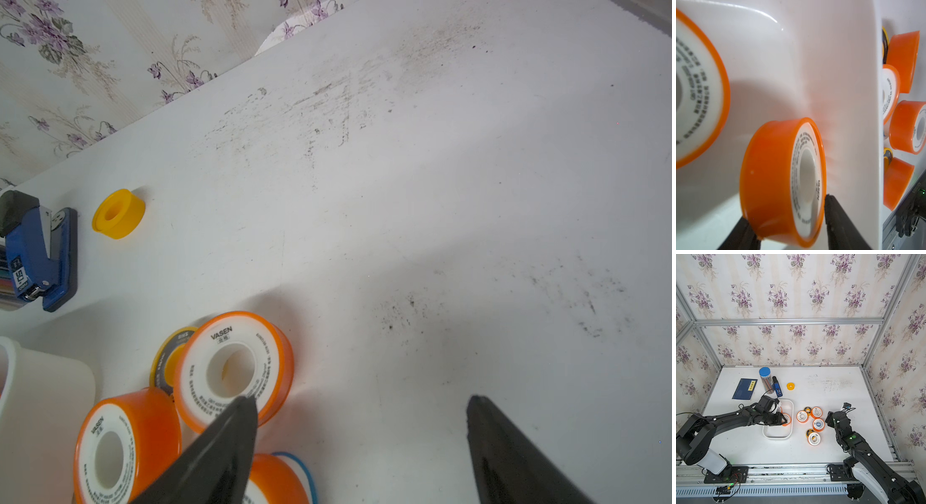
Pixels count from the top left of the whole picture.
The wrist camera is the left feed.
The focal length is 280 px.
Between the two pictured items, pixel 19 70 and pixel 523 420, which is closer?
pixel 523 420

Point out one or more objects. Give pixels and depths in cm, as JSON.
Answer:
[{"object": "small yellow roll", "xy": [119, 214], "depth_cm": 34.4}, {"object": "blue stapler", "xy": [37, 256], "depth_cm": 33.3}]

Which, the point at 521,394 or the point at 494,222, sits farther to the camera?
the point at 494,222

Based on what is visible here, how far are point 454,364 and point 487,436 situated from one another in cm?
9.9

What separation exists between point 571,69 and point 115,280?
0.485 meters

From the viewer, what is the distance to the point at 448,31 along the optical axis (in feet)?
1.013

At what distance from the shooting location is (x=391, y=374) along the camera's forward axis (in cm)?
18.1

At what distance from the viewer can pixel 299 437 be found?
0.187 meters

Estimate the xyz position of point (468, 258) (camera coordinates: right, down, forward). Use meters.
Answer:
(0.094, 0.004, 0.194)

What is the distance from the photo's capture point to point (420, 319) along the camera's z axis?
0.620 ft

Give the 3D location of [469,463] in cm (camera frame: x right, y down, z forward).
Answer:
(7.3, 10.7, 14.9)

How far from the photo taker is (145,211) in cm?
36.0

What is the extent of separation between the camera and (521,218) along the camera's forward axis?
192mm

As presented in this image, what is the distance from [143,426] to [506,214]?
0.278m

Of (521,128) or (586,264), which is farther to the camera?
(521,128)

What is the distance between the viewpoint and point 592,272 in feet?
0.536

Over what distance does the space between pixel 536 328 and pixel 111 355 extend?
13.82 inches

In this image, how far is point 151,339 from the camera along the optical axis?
26.9 cm
